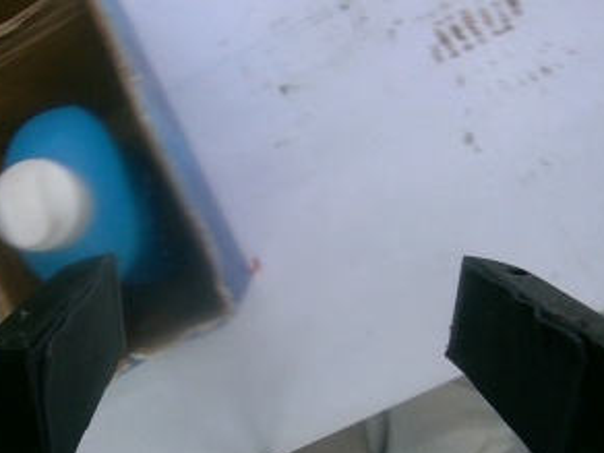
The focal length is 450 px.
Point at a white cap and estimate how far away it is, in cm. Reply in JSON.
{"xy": [38, 205], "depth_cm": 15.2}
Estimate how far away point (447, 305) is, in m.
0.34
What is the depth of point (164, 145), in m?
0.19
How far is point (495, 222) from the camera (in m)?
0.34
